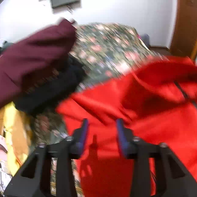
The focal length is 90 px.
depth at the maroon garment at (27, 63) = 13 cm
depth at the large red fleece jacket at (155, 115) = 15 cm
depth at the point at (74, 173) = 17 cm
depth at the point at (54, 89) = 24 cm
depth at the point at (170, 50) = 145 cm
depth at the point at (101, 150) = 15 cm
